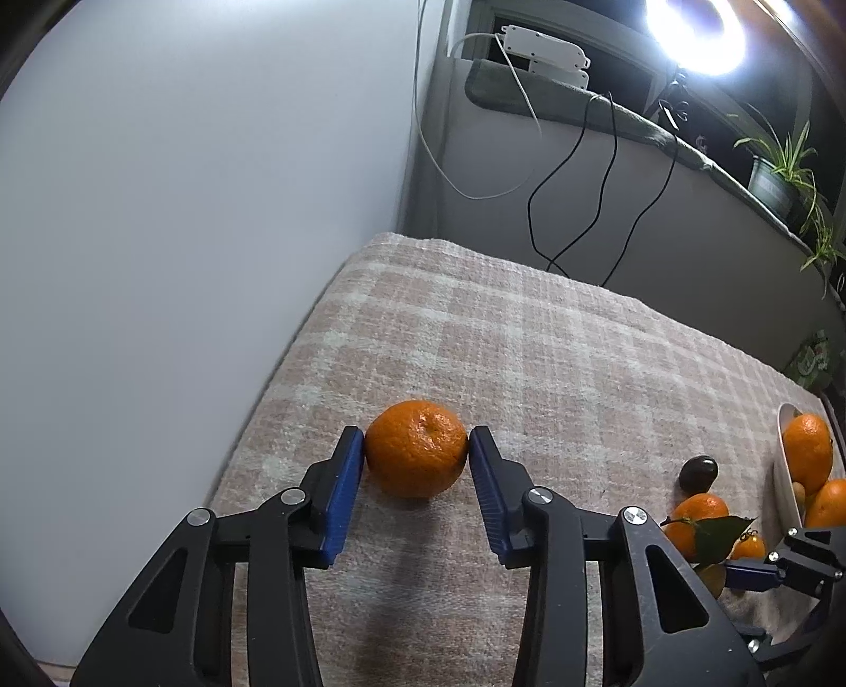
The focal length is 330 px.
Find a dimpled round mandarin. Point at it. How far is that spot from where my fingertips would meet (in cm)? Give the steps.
Where the fingertips would meet: at (416, 436), depth ≈ 13.1 cm
Dimpled round mandarin: at (416, 448), depth ≈ 10.7 cm
Ahead = object depth - fingertip depth = 10.7 - 13.1 = -2.4 cm
Right of the fingertips ≈ 0.0 cm
Down from the fingertips ≈ -0.2 cm
Total distance = sqrt(ahead^2 + right^2 + down^2) = sqrt((-2.4)^2 + 0.0^2 + (-0.2)^2) = 2.4 cm
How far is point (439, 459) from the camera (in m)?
0.107
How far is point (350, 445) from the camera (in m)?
0.106
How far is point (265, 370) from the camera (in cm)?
15.9
